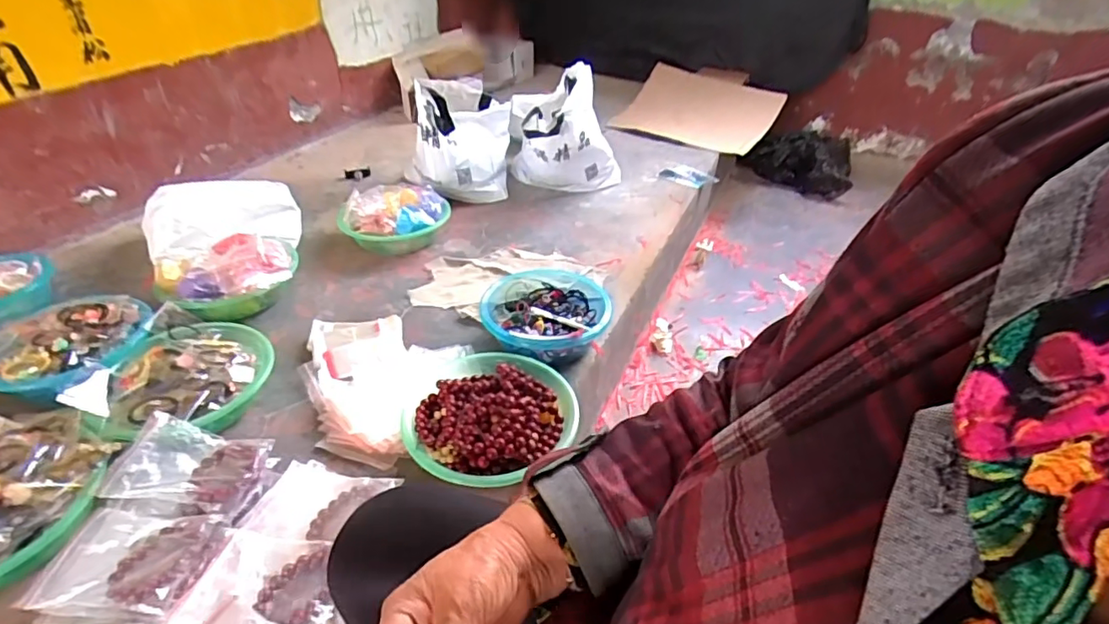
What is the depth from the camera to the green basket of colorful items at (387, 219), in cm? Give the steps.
Opposite edges: (337, 217), (450, 217)
Actual size across the view ≈ 24.8 cm
Size in the image = 450 - 337 = 113 px
Focal length ≈ 570 px
Depth = focal length · actual size / size in the image = 570 · 24.8 / 113 = 125.1 cm
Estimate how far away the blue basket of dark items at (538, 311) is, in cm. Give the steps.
Opposite edges: (478, 313), (614, 313)
Actual size across the view ≈ 24.5 cm
Size in the image = 614 - 478 = 136 px
Depth = focal length · actual size / size in the image = 570 · 24.5 / 136 = 102.7 cm
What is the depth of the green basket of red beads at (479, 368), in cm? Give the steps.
Opposite edges: (401, 419), (579, 419)
Actual size across the view ≈ 25.3 cm
Size in the image = 579 - 401 = 178 px
Depth = focal length · actual size / size in the image = 570 · 25.3 / 178 = 81.0 cm
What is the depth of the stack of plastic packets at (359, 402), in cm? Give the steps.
Opposite edges: (380, 318), (380, 469)
Actual size across the view ≈ 24.1 cm
Size in the image = 469 - 318 = 151 px
Depth = focal length · actual size / size in the image = 570 · 24.1 / 151 = 91.0 cm
